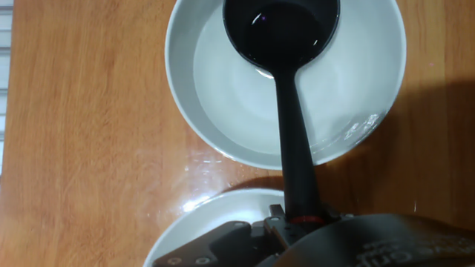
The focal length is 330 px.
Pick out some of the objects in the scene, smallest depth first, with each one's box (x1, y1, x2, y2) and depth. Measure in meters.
- white bowl: [143, 188, 285, 267], 0.289 m
- white bowl: [166, 0, 406, 170], 0.306 m

